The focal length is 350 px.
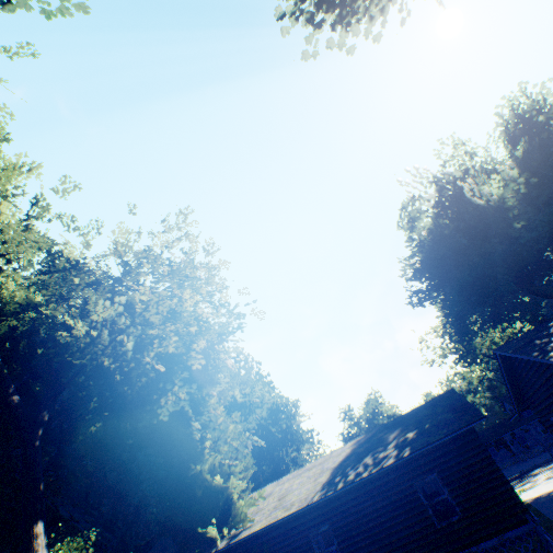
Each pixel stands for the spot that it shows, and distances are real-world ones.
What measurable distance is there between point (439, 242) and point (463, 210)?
19.0ft

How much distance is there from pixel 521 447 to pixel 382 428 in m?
52.7

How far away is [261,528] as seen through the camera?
47.2ft

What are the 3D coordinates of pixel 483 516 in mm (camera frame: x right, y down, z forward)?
(7531, 8760, 12453)

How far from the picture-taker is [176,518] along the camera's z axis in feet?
57.4

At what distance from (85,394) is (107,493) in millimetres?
4891

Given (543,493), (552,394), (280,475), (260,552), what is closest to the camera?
(552,394)

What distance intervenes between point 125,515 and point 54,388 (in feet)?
31.0

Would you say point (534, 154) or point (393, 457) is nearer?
point (393, 457)

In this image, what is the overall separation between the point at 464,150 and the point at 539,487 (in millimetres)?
30348

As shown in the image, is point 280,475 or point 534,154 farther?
point 280,475

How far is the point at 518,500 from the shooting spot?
40.1ft

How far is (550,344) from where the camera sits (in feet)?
37.8

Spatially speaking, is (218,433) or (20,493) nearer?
(20,493)

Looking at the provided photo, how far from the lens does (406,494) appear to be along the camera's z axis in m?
13.7

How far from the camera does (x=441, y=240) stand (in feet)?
101

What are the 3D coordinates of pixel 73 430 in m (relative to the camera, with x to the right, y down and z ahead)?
(-8.89, 6.80, 15.00)

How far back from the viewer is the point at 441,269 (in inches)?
1161

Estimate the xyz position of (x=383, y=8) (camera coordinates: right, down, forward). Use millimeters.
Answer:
(3425, -8553, 11641)

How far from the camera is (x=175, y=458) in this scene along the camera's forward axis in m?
17.6

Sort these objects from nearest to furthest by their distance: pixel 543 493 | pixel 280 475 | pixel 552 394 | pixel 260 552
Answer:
pixel 552 394 < pixel 260 552 < pixel 543 493 < pixel 280 475

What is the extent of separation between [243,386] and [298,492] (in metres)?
13.3

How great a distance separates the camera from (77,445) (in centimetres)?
1549
